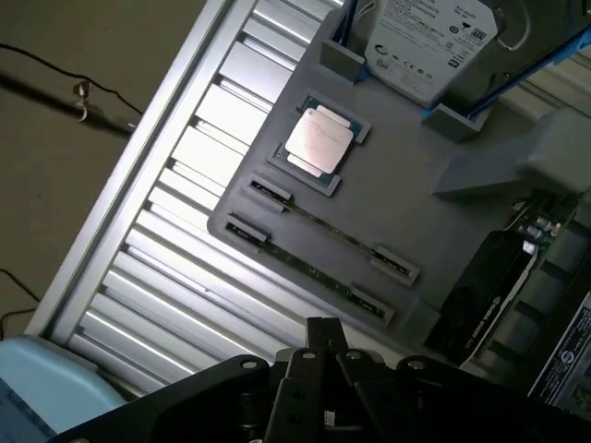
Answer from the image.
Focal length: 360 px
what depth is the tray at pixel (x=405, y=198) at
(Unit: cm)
The depth is 28.8 centimeters.
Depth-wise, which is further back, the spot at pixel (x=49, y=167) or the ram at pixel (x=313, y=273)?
Farther: the spot at pixel (x=49, y=167)
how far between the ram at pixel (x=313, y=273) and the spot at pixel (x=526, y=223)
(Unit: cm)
Straight line: 14.8 centimeters.
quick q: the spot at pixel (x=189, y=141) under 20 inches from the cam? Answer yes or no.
yes
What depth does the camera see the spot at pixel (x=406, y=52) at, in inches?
It's about 9.0 inches away.
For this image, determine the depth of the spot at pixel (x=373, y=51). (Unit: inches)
Maybe 9.8 inches.
